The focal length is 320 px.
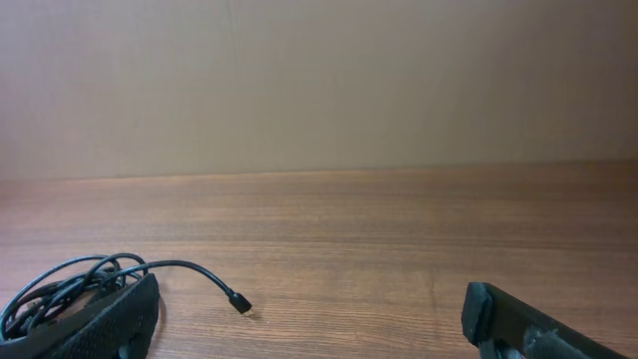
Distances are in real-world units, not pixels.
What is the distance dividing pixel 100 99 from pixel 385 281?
0.641 metres

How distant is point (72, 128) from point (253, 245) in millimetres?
528

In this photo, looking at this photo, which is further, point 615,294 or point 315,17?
point 315,17

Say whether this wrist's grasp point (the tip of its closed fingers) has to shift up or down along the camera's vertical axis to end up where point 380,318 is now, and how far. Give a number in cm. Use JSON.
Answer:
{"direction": "down", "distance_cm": 10.0}

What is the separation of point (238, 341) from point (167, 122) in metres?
0.486

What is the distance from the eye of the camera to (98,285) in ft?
1.155

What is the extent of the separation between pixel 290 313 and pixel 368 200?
0.241 meters

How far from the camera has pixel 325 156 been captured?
63.5 cm

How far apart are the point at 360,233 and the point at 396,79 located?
0.284 metres

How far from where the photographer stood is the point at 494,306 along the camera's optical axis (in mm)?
82

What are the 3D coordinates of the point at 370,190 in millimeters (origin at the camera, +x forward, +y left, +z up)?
(548, -92, -21)

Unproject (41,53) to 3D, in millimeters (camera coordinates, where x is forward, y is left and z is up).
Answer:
(612, 524, 240)

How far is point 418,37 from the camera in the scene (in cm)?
52.6

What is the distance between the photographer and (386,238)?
426 millimetres

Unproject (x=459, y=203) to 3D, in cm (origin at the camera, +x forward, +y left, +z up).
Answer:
(48.6, -21.6, -3.8)

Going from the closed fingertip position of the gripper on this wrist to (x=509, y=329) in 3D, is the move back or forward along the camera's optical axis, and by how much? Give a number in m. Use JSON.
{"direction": "back", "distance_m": 0.019}

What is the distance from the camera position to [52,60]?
61.6cm

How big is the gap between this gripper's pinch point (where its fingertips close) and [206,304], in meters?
0.297

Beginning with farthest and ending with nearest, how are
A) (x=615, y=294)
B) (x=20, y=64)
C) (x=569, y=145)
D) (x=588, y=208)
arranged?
(x=20, y=64), (x=569, y=145), (x=588, y=208), (x=615, y=294)

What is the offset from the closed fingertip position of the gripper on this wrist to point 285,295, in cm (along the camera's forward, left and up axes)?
(25.5, 3.2, -9.2)

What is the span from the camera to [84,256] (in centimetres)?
42.2

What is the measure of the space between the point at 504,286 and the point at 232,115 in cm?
51.5

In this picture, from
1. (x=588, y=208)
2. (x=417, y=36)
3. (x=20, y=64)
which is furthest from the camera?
(x=20, y=64)

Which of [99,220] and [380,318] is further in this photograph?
[99,220]

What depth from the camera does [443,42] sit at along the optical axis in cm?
52.5

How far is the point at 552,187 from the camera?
1.640 feet

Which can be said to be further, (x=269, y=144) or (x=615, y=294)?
(x=269, y=144)
